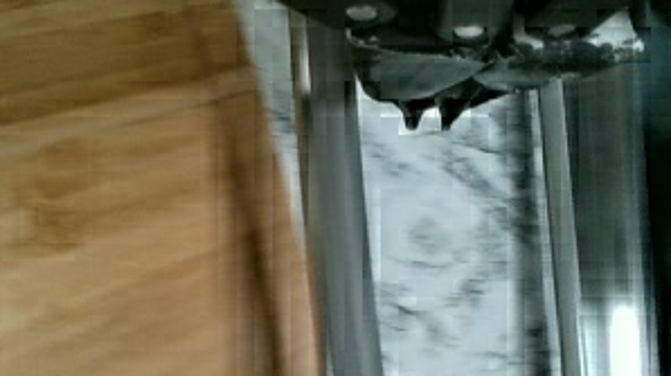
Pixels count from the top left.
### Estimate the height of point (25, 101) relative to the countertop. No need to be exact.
3 centimetres.

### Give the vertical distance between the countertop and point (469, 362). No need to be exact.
0 centimetres.

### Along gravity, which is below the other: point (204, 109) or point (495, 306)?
Point (495, 306).

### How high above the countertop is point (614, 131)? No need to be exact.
4 centimetres.

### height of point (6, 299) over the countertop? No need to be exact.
3 centimetres.

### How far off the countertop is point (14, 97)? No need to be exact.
3 centimetres.

